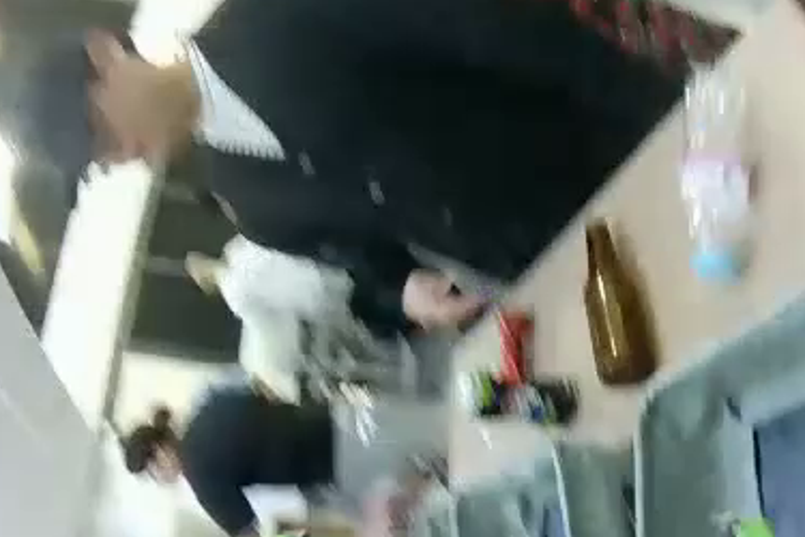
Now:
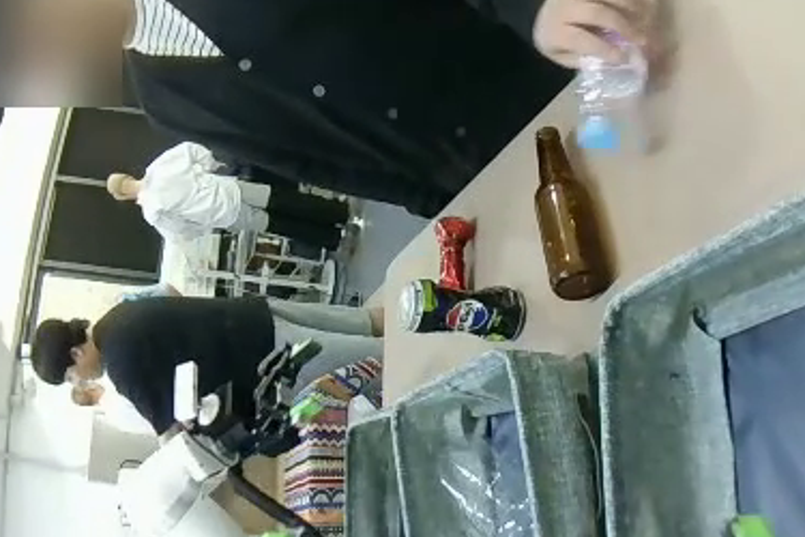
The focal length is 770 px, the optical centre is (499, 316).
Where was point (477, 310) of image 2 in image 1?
[532, 401]
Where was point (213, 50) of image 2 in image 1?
[275, 143]
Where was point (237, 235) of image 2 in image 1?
[317, 321]
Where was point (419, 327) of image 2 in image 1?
[478, 417]
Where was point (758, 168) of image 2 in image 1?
[785, 259]
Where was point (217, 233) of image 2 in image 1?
[298, 319]
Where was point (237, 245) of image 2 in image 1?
[317, 332]
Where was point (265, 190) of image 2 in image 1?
[343, 278]
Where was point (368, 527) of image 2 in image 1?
out of view
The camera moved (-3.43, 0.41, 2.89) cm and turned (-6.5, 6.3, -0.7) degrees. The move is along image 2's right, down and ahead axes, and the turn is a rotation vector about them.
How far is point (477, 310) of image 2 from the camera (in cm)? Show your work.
Match in image 1: (532, 401)
Lens distortion: small
Corrected for the turn = (532, 401) rotated by (6.5, -6.3, 0.7) degrees = (447, 313)
Shift in x = 447 - 477 = -30 px
Pixels from centre = 447 - 499 = -52 px
Depth = (focal length * move right - pixels from centre * move ahead) / shift = (770 * (-3.43) - (-52) * 2.89) / (-30) = (-2641.1 - (-150.28)) / (-30) = -2490.82 / (-30) = 83.0 cm
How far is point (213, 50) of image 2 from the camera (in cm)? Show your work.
Match in image 1: (275, 143)
Lens distortion: too large to triangulate
Depth: about 86.8 cm
